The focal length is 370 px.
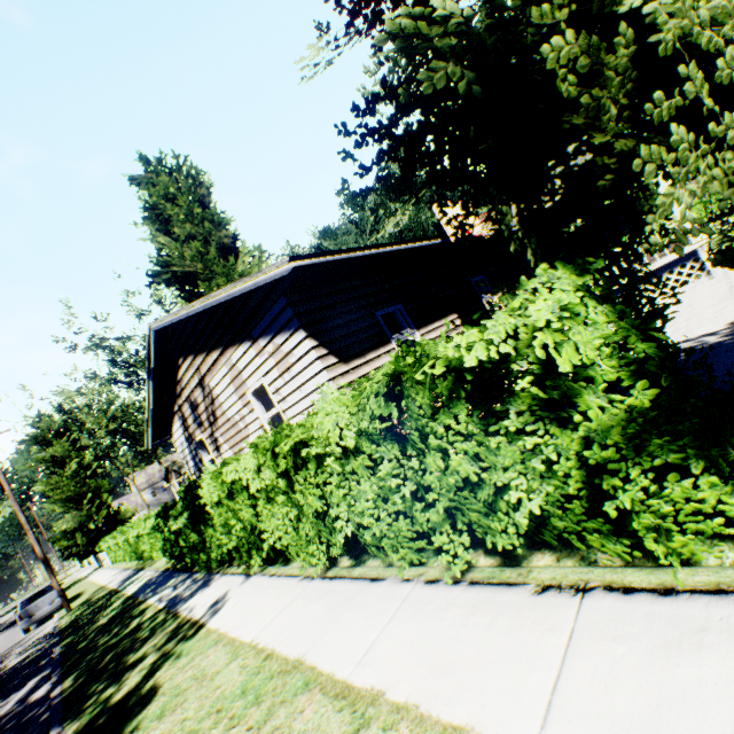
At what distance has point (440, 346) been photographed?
2.75 meters

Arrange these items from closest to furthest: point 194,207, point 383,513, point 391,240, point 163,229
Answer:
point 383,513, point 194,207, point 163,229, point 391,240

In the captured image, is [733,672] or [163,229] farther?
[163,229]

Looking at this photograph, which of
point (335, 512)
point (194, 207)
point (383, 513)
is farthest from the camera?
point (194, 207)

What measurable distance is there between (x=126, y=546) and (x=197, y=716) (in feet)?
76.3

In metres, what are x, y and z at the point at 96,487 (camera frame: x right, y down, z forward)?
(-26.49, 11.87, 36.00)

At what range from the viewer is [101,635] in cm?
920

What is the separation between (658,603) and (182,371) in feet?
38.6

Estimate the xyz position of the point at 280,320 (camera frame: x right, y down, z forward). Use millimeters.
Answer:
(-1718, -922, 7281)

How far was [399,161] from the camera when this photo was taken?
2.98 metres

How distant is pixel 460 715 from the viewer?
230 cm

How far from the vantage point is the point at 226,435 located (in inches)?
423

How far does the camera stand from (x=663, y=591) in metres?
2.35

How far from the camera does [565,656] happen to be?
90.2 inches

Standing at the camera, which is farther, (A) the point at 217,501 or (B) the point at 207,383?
(B) the point at 207,383

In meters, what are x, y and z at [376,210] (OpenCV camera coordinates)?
(0.08, -1.33, 3.12)

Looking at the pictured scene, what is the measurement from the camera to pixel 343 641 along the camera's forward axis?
3656mm

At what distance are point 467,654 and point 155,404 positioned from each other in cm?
1314

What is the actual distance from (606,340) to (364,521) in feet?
10.1

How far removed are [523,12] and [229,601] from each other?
8454 millimetres

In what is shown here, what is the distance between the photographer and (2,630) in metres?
28.1

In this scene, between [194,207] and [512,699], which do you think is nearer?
[512,699]

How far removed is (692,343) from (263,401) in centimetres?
1489
